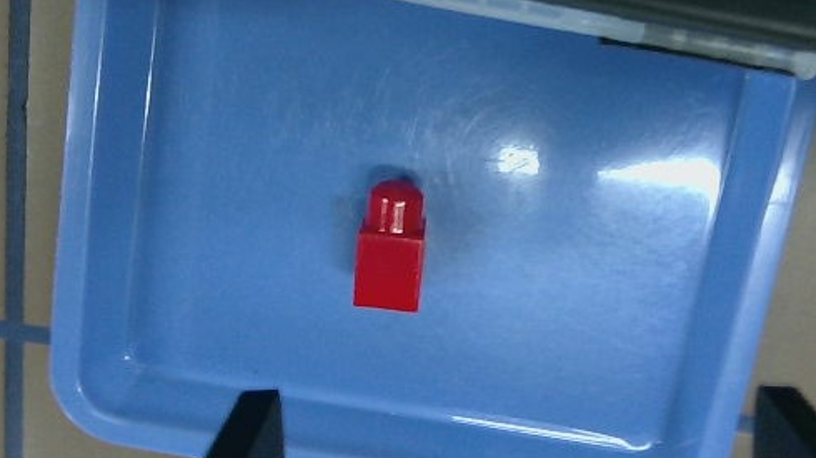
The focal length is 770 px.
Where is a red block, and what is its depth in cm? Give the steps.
Pixel: (388, 260)
Endpoints: (385, 309), (395, 180)
Span in pixels = √((395 − 385)² + (309 − 180)²) = 129 px
Actual span ≈ 6.0 cm
Distance = focal length × actual span / span in pixels = 770 × 6.0 / 129 = 35.8 cm
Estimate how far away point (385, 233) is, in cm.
35.5
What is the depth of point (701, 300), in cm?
38.8
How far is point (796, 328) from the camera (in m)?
0.39
